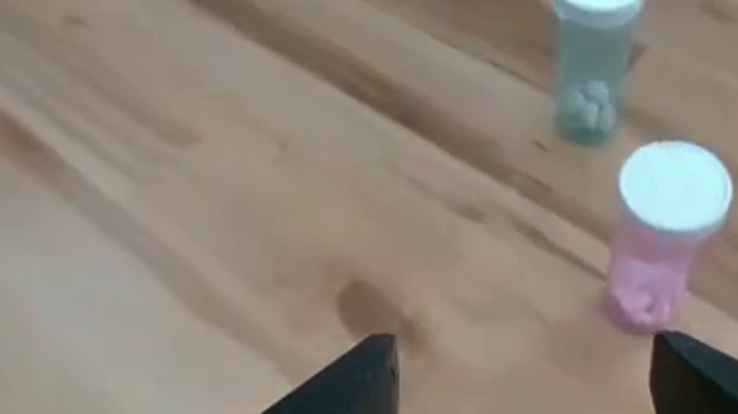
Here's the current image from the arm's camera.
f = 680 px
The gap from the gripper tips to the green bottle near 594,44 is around 0.13 m.
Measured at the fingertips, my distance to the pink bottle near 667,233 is 0.06 m.
